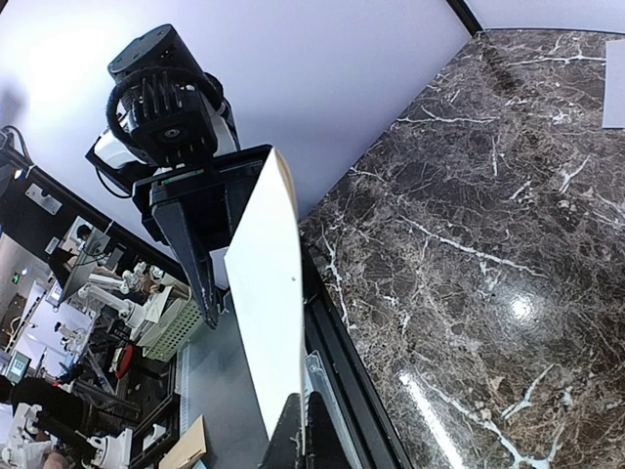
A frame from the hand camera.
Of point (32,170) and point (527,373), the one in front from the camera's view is point (527,373).
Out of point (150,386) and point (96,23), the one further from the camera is point (150,386).
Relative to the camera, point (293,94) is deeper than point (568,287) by 17.1 in.
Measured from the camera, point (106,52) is 22.3 in away.
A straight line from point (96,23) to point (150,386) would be 130.1 in long.
